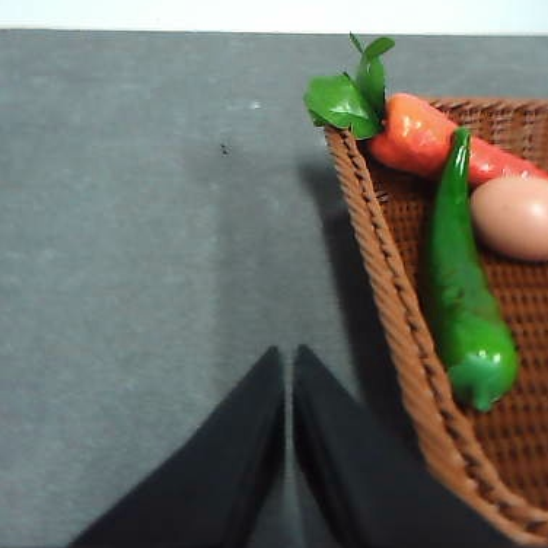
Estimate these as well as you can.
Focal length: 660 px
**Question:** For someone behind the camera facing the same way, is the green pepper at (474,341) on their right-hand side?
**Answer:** yes

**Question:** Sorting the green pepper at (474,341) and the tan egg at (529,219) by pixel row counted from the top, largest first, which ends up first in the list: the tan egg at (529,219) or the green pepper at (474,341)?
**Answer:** the green pepper

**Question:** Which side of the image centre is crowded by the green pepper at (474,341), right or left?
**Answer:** right

